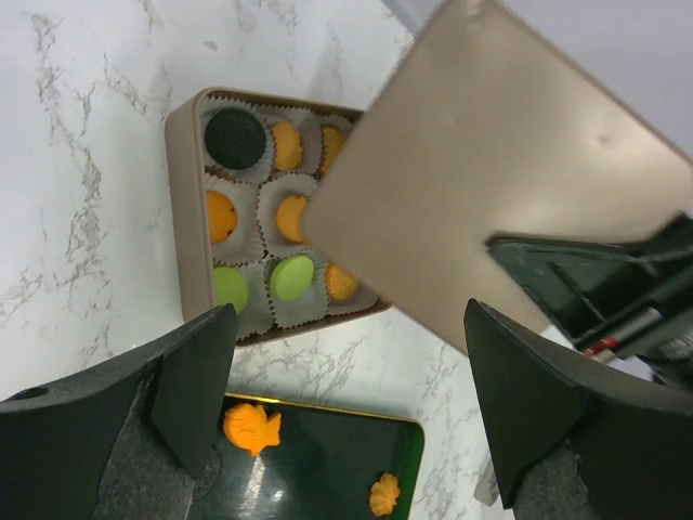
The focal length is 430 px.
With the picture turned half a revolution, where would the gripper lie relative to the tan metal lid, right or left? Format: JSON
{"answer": "right"}

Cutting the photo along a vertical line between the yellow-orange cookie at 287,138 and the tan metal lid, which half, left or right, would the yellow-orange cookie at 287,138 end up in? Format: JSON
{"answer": "left"}

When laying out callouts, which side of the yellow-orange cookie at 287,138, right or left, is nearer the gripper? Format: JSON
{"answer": "right"}

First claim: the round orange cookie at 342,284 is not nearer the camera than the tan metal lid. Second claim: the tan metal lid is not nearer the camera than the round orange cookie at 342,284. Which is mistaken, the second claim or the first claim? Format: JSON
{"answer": "the second claim"}

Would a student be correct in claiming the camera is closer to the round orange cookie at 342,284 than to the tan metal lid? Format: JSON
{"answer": "no"}

